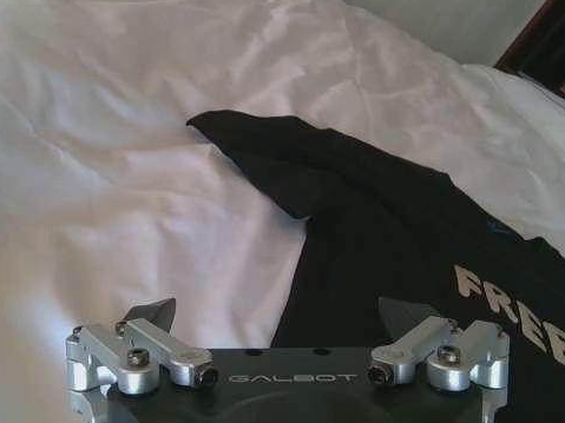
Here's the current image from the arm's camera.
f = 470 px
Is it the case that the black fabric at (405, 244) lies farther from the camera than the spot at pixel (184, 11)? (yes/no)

No.

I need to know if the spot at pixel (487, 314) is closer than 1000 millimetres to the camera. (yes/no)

Yes.

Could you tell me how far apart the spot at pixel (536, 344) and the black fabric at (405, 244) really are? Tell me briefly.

157 millimetres or so.

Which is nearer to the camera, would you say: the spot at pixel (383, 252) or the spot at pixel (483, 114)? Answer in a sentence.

The nearer one is the spot at pixel (383, 252).

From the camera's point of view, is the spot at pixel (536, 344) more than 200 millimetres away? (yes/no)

Yes.

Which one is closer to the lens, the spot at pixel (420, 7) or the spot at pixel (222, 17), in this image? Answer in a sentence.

The spot at pixel (222, 17) is the nearer one.

